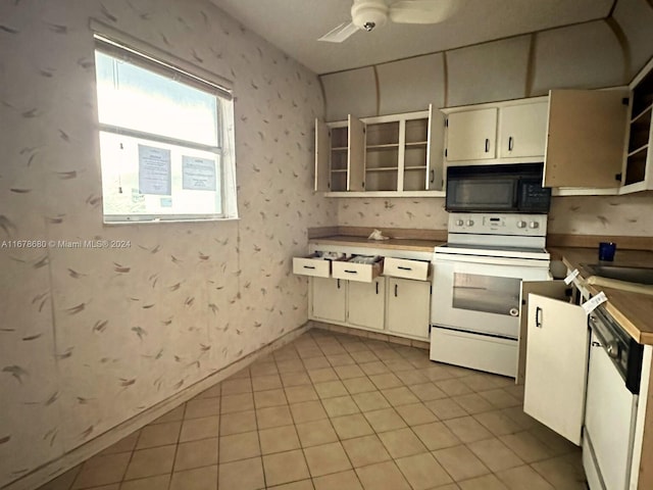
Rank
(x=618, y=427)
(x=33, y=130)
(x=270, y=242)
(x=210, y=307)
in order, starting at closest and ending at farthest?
(x=618, y=427) → (x=33, y=130) → (x=210, y=307) → (x=270, y=242)

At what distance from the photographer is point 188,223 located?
212 cm

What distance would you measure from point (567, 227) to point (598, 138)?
77cm

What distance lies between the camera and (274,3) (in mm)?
2156

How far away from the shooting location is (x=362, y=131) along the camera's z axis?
10.6 feet

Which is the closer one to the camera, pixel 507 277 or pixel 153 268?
pixel 153 268

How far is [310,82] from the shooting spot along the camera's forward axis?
10.8ft

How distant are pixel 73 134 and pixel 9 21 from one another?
0.44 metres

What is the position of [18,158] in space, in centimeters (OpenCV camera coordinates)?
(-125, -35, 137)

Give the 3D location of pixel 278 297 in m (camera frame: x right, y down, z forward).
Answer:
(-0.43, 0.47, 3.01)

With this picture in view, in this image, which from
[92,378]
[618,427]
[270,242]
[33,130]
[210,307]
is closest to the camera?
[618,427]

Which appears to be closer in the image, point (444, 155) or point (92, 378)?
point (92, 378)

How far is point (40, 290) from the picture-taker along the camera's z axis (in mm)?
1454

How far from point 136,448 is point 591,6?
380 centimetres

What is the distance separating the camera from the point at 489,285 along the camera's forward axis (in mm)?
2547

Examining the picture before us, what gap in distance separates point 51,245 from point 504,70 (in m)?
3.26

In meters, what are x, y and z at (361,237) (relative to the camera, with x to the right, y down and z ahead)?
(0.38, -0.08, 3.62)

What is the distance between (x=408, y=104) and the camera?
10.4ft

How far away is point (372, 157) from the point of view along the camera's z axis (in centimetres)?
352

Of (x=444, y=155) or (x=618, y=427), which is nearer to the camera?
(x=618, y=427)

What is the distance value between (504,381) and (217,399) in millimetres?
2038

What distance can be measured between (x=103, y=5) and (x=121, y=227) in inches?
42.1

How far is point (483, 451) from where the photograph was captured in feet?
5.72
